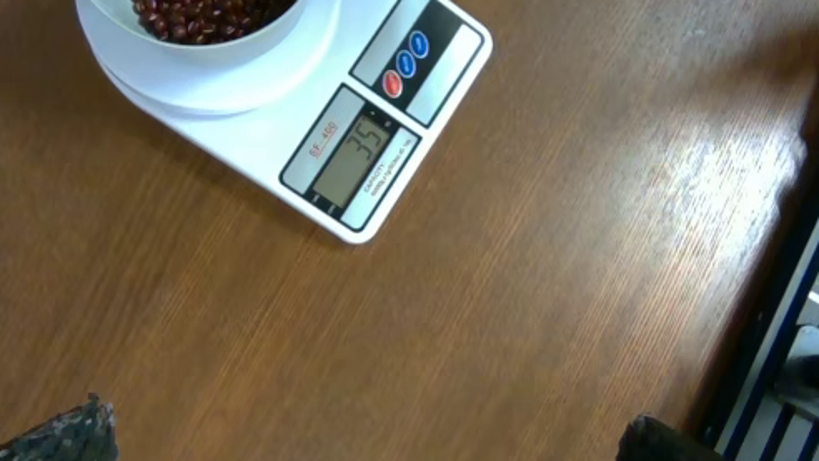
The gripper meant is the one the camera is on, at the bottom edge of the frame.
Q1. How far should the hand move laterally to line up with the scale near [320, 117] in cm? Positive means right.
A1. -3.1

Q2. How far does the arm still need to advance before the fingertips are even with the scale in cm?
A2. 23.6

